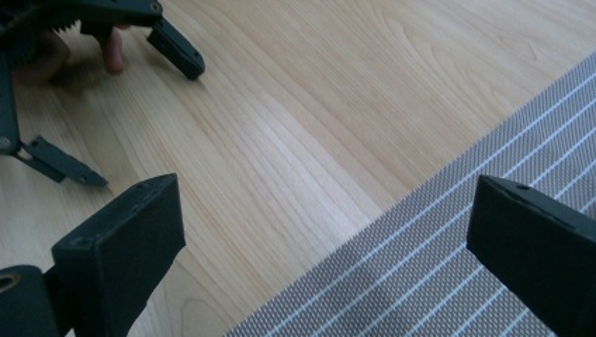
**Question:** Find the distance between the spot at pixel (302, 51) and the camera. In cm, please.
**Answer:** 23.5 centimetres

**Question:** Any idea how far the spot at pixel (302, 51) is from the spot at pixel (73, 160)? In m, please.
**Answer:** 0.168 metres

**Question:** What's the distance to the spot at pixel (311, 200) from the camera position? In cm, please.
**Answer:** 17.6 centimetres

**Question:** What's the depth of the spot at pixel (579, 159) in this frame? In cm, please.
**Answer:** 18.3 centimetres

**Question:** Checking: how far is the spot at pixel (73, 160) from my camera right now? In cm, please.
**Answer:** 16.4 centimetres

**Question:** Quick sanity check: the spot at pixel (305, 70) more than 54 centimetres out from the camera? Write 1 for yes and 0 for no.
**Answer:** 0

